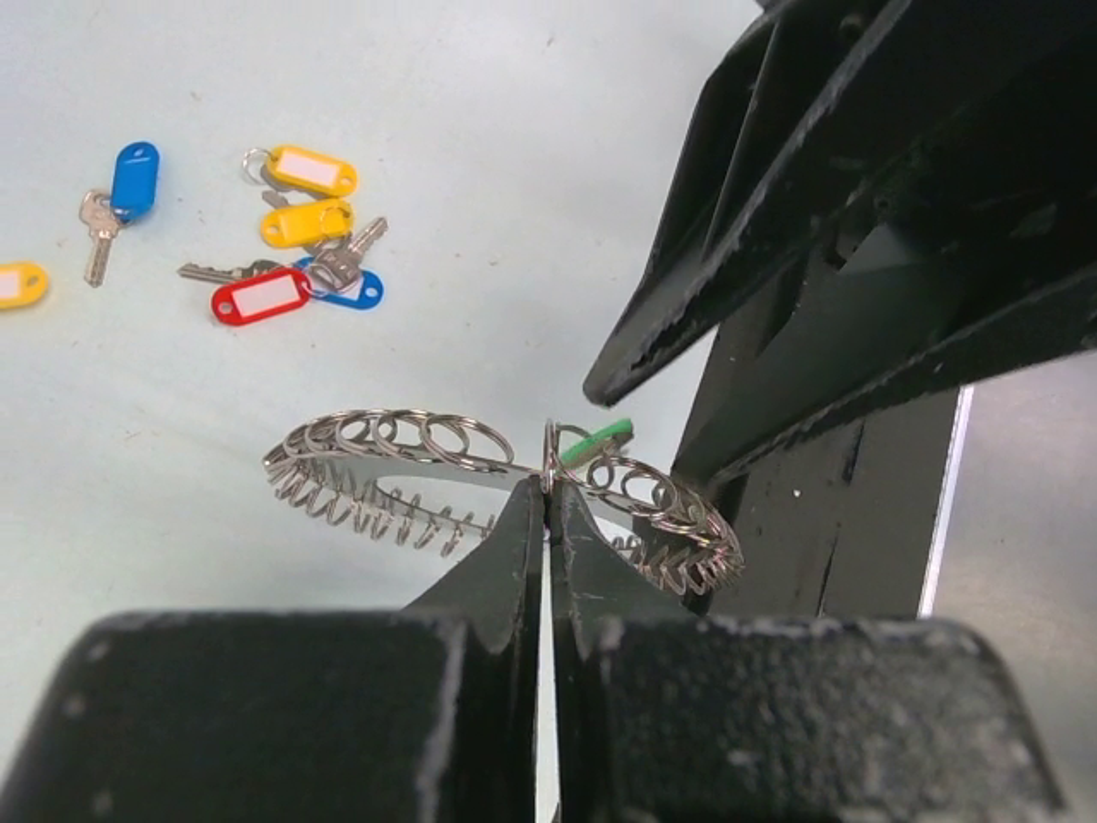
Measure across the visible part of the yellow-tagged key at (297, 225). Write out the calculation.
Actual size ≈ 4.8 cm
Edges: (261, 232), (352, 215)
Apparent size = √((352 - 261)² + (232 - 215)²) = 93 px
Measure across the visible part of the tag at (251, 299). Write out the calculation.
Actual size ≈ 4.9 cm
Edges: (213, 312), (309, 282)
Apparent size = √((309 - 213)² + (312 - 282)²) = 101 px
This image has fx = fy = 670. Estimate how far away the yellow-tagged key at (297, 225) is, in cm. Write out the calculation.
Distance = focal length × actual size / apparent size = 670 × 4.8 / 93 = 34.6 cm
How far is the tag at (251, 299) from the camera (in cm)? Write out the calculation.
Distance = focal length × actual size / apparent size = 670 × 4.9 / 101 = 32.5 cm
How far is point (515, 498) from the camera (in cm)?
13.4
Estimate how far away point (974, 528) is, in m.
0.399
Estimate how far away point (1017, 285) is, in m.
0.106
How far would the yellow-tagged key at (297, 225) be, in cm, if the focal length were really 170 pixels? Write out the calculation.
Distance = focal length × actual size / apparent size = 170 × 4.8 / 93 = 8.8 cm
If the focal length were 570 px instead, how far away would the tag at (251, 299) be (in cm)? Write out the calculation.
Distance = focal length × actual size / apparent size = 570 × 4.9 / 101 = 27.7 cm
